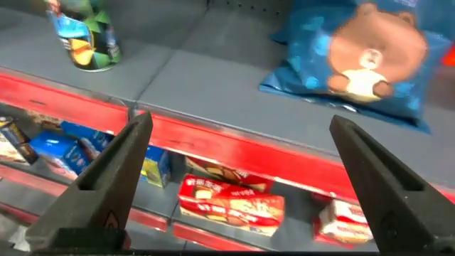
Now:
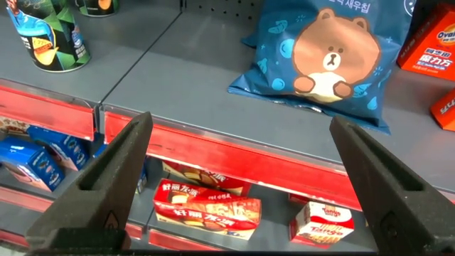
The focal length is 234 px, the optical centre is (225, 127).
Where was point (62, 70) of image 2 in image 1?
[98, 69]
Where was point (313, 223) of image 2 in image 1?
[339, 223]
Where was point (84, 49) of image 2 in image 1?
[118, 49]
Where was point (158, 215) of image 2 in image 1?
[182, 209]
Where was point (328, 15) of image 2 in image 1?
[369, 10]
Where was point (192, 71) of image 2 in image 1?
[221, 69]
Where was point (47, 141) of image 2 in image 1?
[78, 136]
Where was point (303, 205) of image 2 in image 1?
[327, 203]
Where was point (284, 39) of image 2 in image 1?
[319, 36]
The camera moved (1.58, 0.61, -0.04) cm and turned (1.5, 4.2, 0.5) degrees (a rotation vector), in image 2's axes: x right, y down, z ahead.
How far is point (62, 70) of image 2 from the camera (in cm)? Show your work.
Match in image 1: (98, 69)
Lens distortion: small
Corrected for the turn = (98, 69) rotated by (-1.5, -4.2, -0.5) degrees = (75, 74)
Shift in x = 75 - 62 = 13 px
Pixels from centre = 75 - 225 = -150 px
Depth = (focal length × move right - pixels from centre × move ahead) / shift = (234 × 1.58 - (-150) × (-0.04)) / 13 = (369.72 - 6) / 13 = 363.72 / 13 = 28.0 cm
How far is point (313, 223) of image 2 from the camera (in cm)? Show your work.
Match in image 1: (339, 223)
Lens distortion: small
Corrected for the turn = (339, 223) rotated by (-1.5, -4.2, -0.5) degrees = (320, 226)
Shift in x = 320 - 313 = 7 px, too small to triangulate
Depth by eye ≈ 49.0 cm
